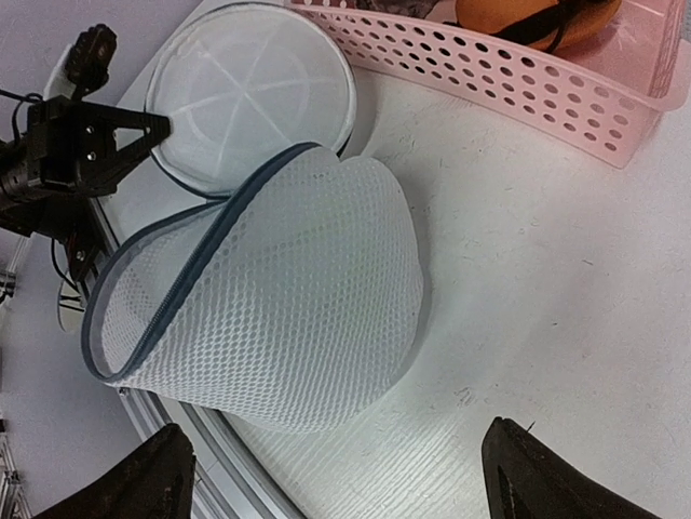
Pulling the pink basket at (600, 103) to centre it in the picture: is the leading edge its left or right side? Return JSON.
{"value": "left"}
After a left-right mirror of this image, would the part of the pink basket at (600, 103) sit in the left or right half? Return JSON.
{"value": "left"}
